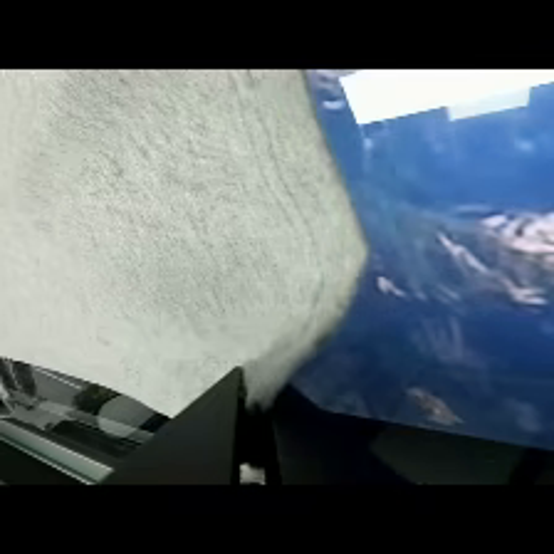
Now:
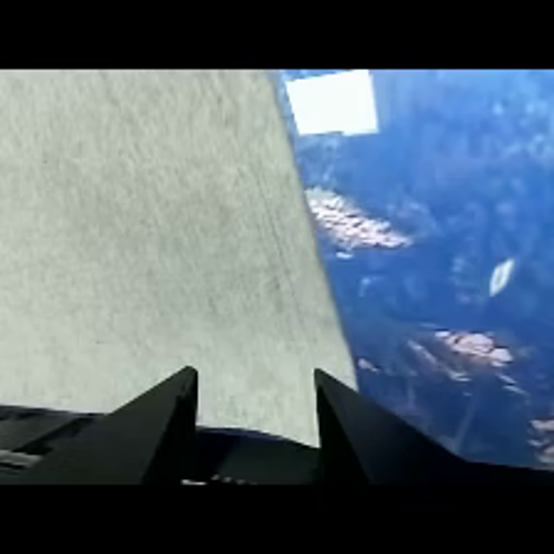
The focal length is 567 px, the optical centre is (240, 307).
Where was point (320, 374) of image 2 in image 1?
on the gripper
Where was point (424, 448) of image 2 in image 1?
on the gripper
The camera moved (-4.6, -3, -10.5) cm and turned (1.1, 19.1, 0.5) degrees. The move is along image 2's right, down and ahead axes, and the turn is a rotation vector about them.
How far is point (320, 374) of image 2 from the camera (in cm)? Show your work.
Same point in image 1: it moves with the camera, so can't triangulate
Depth ≈ 19.0 cm
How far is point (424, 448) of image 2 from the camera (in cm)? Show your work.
Same point in image 1: it moves with the camera, so can't triangulate
Depth ≈ 13.3 cm
